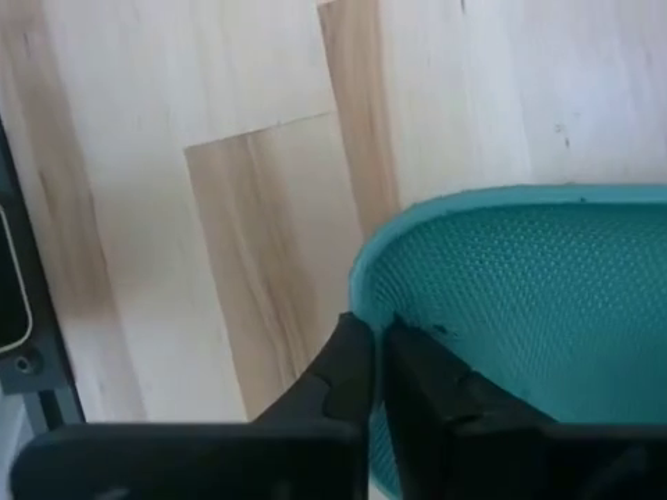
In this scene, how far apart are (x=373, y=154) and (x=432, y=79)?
1.8 cm

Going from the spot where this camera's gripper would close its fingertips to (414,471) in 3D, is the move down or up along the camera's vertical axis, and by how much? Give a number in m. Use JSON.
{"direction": "down", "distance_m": 0.018}

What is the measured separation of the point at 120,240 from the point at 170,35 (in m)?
0.04

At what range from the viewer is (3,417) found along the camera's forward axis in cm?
10.4

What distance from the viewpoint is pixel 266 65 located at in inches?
3.44

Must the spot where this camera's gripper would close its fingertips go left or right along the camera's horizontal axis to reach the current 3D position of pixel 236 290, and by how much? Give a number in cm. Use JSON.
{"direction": "left", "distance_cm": 3.0}

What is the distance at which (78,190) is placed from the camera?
0.310ft

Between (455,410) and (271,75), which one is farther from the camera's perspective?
(271,75)

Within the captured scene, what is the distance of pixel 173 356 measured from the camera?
0.10 meters

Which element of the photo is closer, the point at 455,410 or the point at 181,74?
the point at 455,410

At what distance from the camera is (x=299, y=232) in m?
0.09

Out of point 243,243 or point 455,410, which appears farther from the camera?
point 243,243

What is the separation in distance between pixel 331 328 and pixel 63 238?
6.1cm

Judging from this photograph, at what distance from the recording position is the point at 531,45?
8.3 cm

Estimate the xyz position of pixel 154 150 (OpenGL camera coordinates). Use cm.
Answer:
(-3.6, 2.0, -9.2)

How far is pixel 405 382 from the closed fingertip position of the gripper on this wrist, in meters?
0.03

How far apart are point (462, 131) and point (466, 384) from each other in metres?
0.05

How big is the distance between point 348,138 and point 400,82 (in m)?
0.01

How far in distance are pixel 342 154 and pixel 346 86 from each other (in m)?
0.01

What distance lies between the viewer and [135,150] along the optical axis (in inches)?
3.63

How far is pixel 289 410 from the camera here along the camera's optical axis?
2.44 inches

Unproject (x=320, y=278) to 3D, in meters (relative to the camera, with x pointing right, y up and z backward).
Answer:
(-0.003, -0.006, -0.092)

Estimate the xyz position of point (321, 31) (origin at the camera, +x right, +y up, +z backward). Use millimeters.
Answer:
(-2, 41, -86)

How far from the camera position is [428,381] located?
0.234ft

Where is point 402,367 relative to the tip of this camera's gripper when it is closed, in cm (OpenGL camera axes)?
(0.2, -0.2, 2.9)
